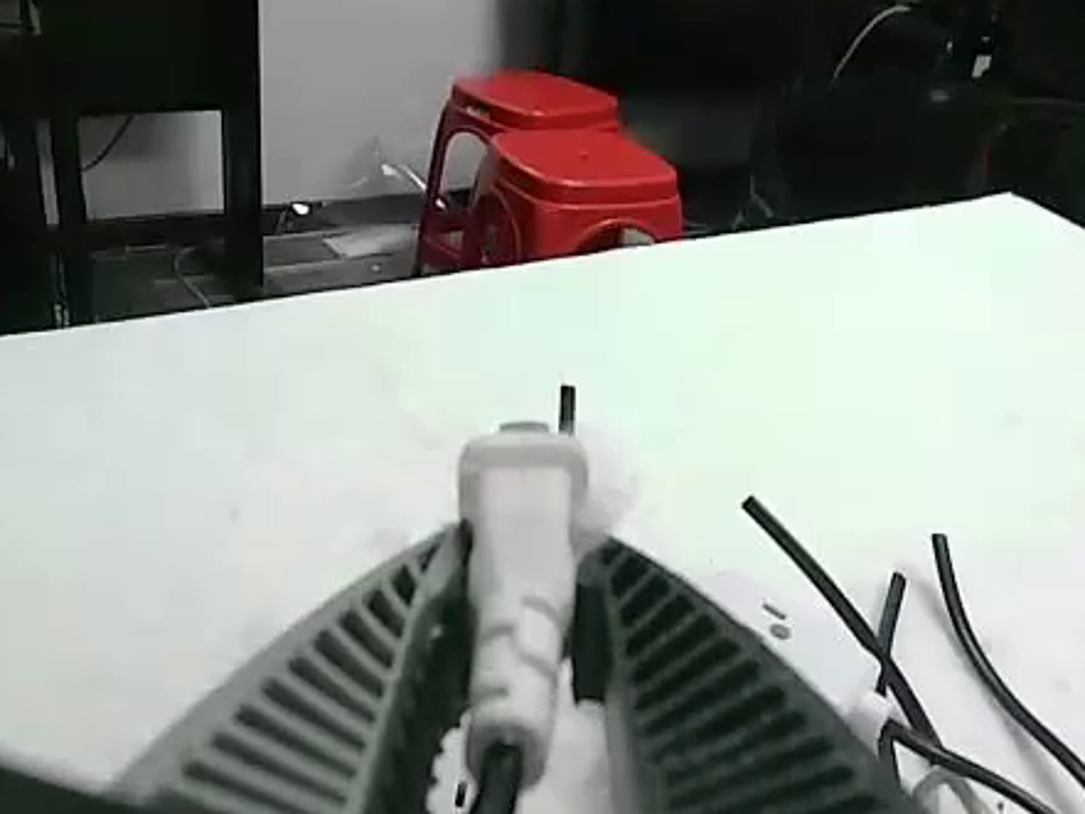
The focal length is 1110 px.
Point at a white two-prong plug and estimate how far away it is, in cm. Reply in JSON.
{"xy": [520, 549], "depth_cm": 12.1}
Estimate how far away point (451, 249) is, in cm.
204.3
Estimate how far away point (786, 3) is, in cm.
257.7
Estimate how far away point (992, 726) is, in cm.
30.6
